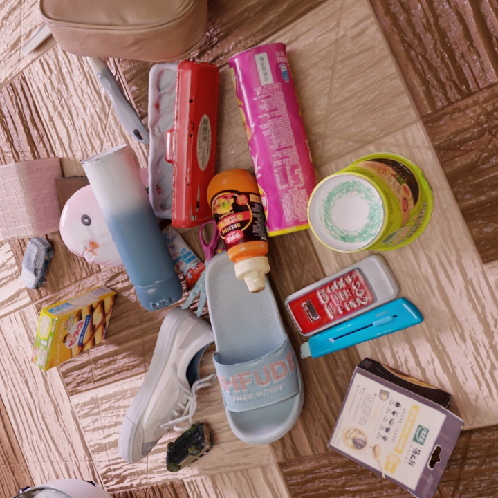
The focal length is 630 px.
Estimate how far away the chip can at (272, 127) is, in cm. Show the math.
Edges: (255, 47), (298, 231)
Real size across the line of sight ≈ 21.8 cm
Size in the image = √((298 - 255)² + (231 - 47)²) = 189 px
Distance from the camera = focal length · real size / size in the image = 630 · 21.8 / 189 = 72.7 cm
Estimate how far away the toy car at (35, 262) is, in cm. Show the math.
Edges: (44, 238), (27, 288)
Real size across the line of sight ≈ 8.4 cm
Size in the image = √((44 - 27)² + (288 - 238)²) = 53 px
Distance from the camera = focal length · real size / size in the image = 630 · 8.4 / 53 = 99.8 cm
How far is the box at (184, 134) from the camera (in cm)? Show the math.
Edges: (185, 61), (178, 229)
Real size across the line of sight ≈ 21.1 cm
Size in the image = √((185 - 178)² + (229 - 61)²) = 168 px
Distance from the camera = focal length · real size / size in the image = 630 · 21.1 / 168 = 79.1 cm
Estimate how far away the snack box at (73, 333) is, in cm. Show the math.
Edges: (32, 361), (115, 292)
Real size across the line of sight ≈ 15.5 cm
Size in the image = √((115 - 32)² + (361 - 292)²) = 108 px
Distance from the camera = focal length · real size / size in the image = 630 · 15.5 / 108 = 90.4 cm
